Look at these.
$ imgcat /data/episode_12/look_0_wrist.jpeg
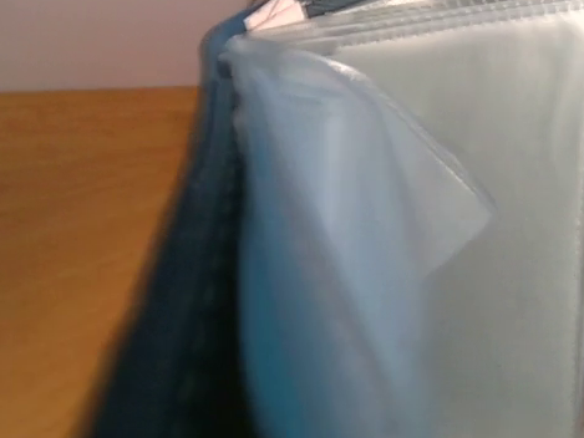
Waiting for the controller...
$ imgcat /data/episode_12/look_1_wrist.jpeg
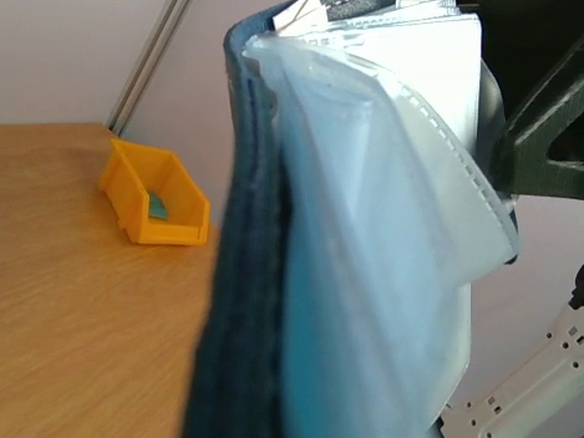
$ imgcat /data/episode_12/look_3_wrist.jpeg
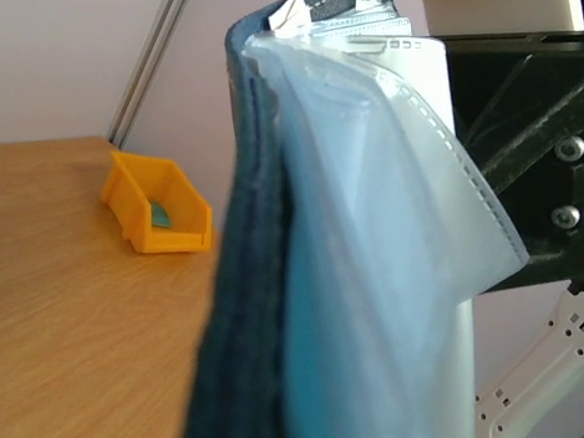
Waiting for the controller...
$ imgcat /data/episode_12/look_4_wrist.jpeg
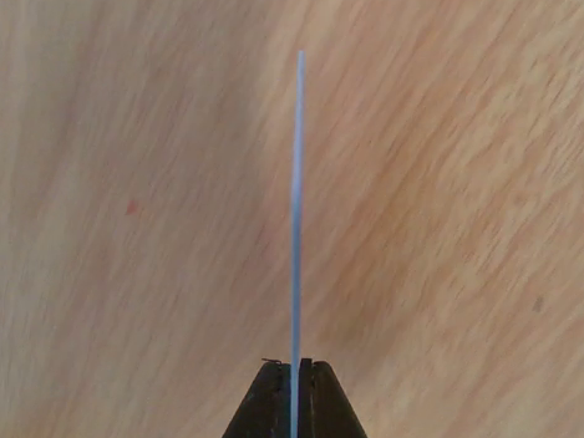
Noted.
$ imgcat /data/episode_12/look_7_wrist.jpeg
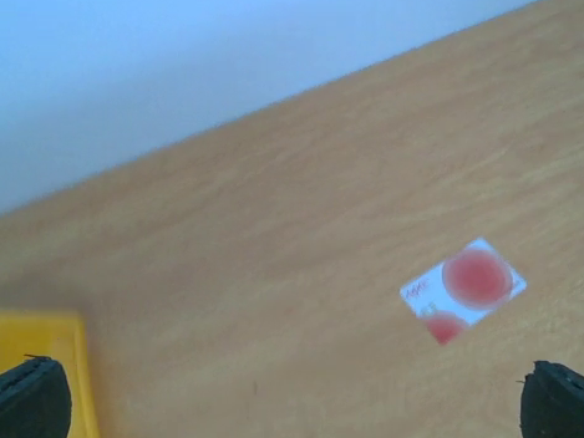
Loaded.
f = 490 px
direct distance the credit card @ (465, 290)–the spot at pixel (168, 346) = 241 mm
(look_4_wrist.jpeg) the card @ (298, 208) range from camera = 126 mm
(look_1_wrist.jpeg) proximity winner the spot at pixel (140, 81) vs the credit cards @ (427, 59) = The credit cards @ (427, 59)
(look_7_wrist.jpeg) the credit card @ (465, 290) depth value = 382 mm
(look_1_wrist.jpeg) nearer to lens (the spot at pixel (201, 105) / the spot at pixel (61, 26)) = The spot at pixel (61, 26)
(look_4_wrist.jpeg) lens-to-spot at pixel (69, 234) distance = 168 mm
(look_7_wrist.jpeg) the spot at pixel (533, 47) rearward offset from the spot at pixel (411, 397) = 162 mm
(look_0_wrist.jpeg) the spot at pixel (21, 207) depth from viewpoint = 536 mm
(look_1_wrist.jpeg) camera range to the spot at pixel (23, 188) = 666 mm
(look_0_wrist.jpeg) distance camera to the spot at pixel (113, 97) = 783 mm
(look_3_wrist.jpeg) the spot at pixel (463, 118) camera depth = 153 mm
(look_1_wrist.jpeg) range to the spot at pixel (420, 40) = 111 mm
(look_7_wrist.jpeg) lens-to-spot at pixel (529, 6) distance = 543 mm
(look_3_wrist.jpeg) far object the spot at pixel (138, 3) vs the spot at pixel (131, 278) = The spot at pixel (138, 3)
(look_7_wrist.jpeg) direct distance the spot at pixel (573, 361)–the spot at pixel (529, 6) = 401 mm
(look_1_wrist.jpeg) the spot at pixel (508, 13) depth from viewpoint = 173 mm
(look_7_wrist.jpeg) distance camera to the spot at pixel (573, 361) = 343 mm
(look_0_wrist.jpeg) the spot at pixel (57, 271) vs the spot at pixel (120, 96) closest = The spot at pixel (57, 271)
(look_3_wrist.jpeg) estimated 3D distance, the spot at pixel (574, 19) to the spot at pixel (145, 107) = 909 mm
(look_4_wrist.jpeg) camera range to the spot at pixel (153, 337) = 161 mm
